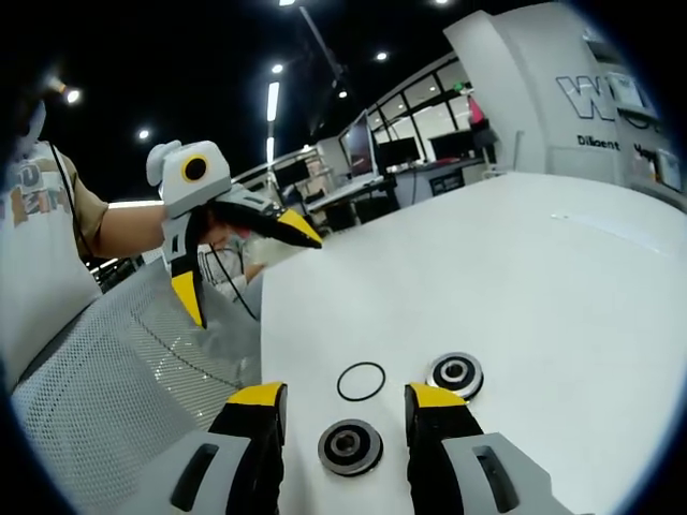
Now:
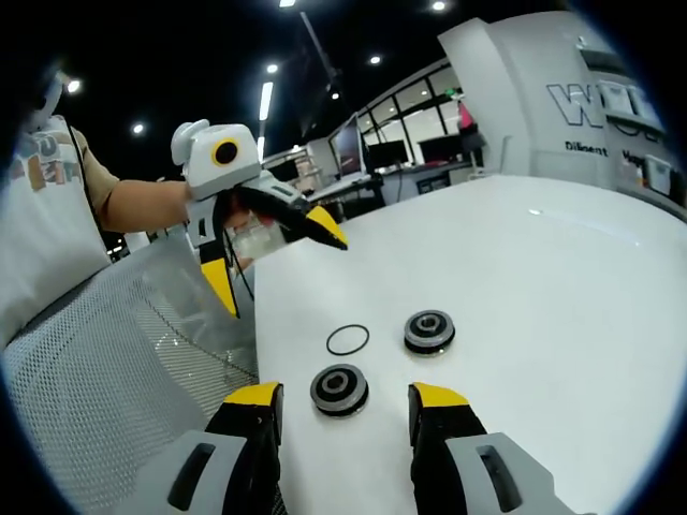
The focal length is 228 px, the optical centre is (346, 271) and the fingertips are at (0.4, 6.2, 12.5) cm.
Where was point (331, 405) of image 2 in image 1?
[343, 468]
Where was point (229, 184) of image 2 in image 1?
[202, 199]
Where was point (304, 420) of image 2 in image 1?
[316, 468]
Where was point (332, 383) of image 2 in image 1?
[342, 444]
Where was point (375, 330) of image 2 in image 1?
[390, 371]
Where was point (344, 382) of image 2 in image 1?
[355, 443]
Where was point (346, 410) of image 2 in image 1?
[359, 472]
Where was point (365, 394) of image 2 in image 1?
[379, 454]
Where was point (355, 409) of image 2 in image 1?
[368, 469]
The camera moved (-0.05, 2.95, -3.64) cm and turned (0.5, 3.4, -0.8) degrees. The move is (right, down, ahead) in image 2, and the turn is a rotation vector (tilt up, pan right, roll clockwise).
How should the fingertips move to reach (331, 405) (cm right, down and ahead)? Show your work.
In image 1: (343, 468)
Lens distortion: too large to triangulate
Depth by eye ≈ 13.5 cm
Right of the camera ≈ -1.1 cm
Down from the camera ≈ 9.1 cm
Offset = (right, down, depth) - fingertips = (-1.1, 9.1, 13.5) - (0.4, 6.2, 12.5) = (-1.5, 2.9, 1.0) cm
Between the fingers? no
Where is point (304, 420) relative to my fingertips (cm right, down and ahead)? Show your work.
In image 1: (316, 468)
Lens distortion: too large to triangulate
Depth by eye ≈ 14.4 cm
Right of the camera ≈ -3.2 cm
Down from the camera ≈ 11.3 cm
Offset = (right, down, depth) - fingertips = (-3.2, 11.3, 14.4) - (0.4, 6.2, 12.5) = (-3.6, 5.1, 1.9) cm
Between the fingers? no
